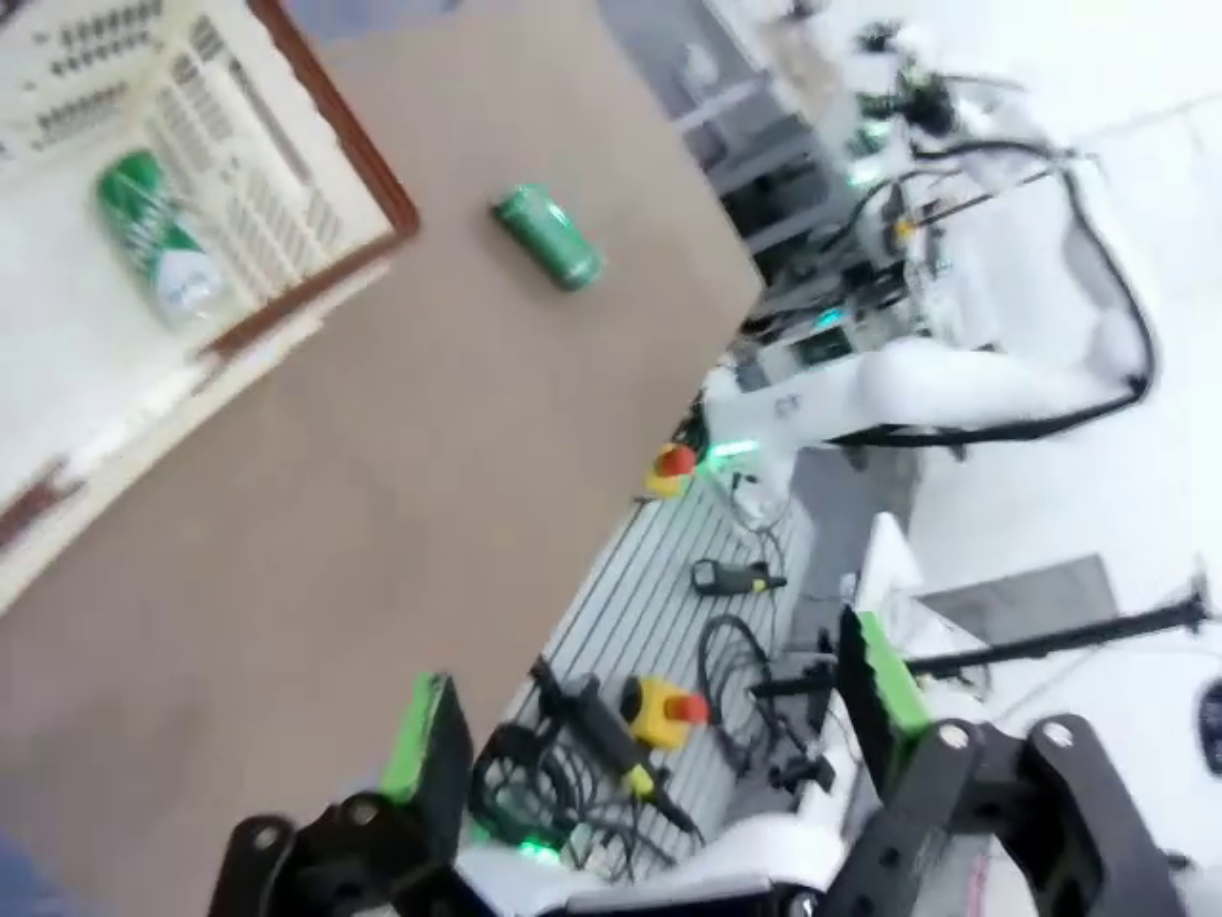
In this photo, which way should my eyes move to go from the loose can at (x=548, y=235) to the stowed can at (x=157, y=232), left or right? left
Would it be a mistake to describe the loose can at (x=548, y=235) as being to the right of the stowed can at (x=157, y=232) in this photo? no
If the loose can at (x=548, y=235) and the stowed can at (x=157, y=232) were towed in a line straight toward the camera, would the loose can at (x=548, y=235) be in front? no
